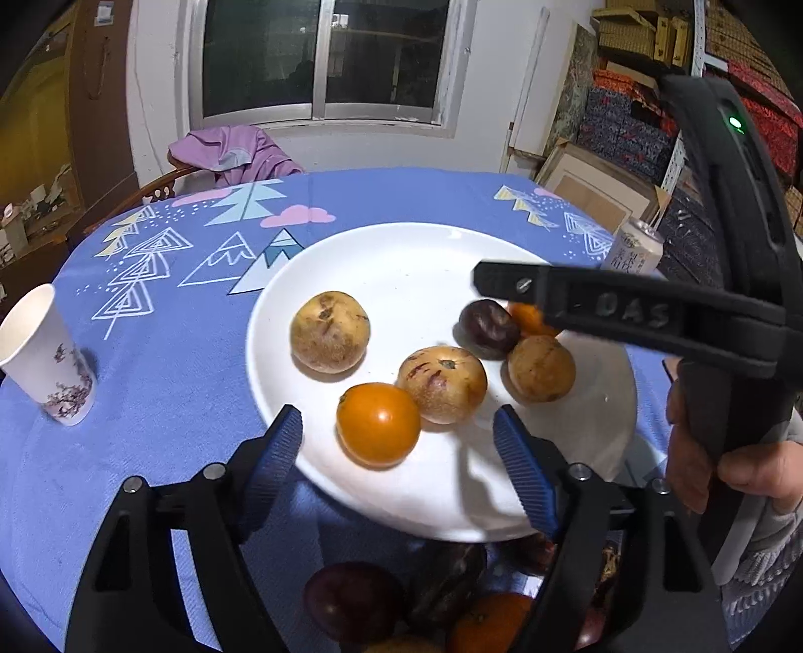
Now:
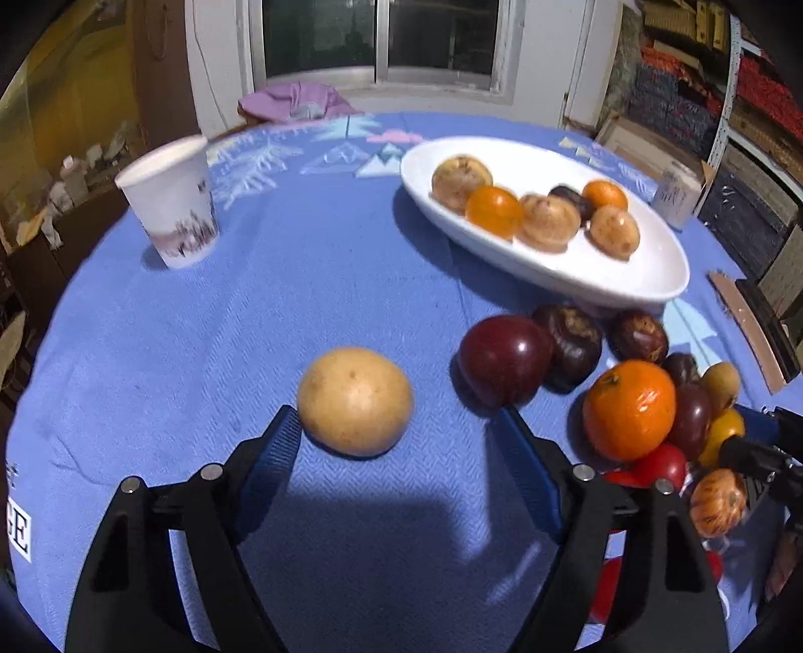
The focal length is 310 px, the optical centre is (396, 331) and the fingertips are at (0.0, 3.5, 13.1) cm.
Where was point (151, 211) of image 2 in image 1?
[25, 385]
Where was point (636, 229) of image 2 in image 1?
[569, 372]
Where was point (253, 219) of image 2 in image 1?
[128, 358]
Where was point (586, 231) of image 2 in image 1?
[503, 370]
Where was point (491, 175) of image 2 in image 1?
[367, 323]
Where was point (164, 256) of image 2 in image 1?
[52, 413]
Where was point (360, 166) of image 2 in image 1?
[243, 272]
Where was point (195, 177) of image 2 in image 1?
[50, 352]
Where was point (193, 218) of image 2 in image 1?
[62, 389]
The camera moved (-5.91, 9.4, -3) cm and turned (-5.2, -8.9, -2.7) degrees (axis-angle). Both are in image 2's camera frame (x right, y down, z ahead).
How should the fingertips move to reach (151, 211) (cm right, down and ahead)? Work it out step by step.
In image 1: (25, 385)
Lens distortion: too large to triangulate
Depth ≈ 14.5 cm
Right of the camera ≈ -16.2 cm
Down from the camera ≈ -7.9 cm
Offset = (right, down, depth) - fingertips = (-16.2, -7.9, 14.5) - (0.0, 3.5, 13.1) = (-16.2, -11.4, 1.4) cm
Between the fingers? no
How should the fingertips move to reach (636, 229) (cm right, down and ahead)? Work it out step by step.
In image 1: (569, 372)
Lens distortion: too large to triangulate
Depth ≈ 17.7 cm
Right of the camera ≈ 18.6 cm
Down from the camera ≈ -7.9 cm
Offset = (right, down, depth) - fingertips = (18.6, -7.9, 17.7) - (0.0, 3.5, 13.1) = (18.6, -11.4, 4.6) cm
Between the fingers? no
